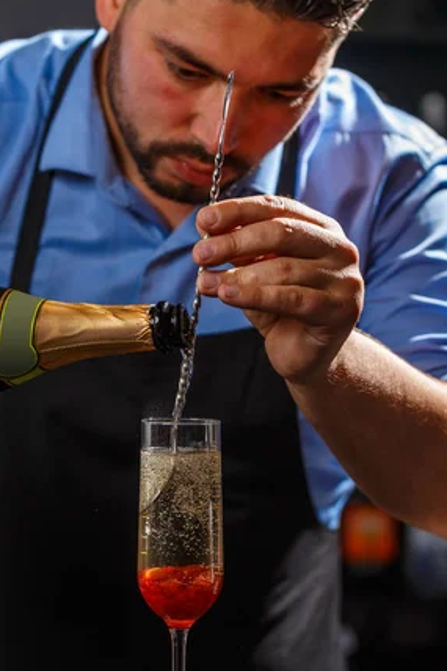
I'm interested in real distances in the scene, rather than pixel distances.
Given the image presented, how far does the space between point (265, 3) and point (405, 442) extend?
21.9 inches

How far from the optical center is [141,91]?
1621mm

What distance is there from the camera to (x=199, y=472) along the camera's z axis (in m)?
1.30

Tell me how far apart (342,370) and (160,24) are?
1.53ft

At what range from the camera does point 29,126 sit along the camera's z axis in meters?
1.87

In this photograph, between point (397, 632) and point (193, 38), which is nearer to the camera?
point (193, 38)

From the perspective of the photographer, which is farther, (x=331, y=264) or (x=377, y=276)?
(x=377, y=276)

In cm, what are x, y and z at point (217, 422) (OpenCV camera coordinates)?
(-1, 9, 133)

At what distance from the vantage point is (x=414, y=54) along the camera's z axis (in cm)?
333

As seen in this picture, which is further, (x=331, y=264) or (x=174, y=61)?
(x=174, y=61)

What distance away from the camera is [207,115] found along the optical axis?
1.56 m

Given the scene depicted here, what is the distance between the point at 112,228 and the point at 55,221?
0.08 meters

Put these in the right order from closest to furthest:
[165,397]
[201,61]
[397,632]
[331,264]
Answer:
[331,264] < [201,61] < [165,397] < [397,632]

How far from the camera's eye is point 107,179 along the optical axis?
1.85 meters

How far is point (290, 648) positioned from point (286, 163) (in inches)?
27.2

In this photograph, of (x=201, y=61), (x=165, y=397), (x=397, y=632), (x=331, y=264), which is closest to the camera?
(x=331, y=264)

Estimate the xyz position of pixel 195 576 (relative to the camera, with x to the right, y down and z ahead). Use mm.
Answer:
(-28, 237, 1291)

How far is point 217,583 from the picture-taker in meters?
1.31

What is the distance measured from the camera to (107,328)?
1.31 metres

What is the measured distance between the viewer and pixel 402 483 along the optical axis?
5.54 feet

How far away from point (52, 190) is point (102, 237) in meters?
0.10

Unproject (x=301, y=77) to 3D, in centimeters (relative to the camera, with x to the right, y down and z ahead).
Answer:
(9, -31, 156)

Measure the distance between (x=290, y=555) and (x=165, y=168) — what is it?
584 mm
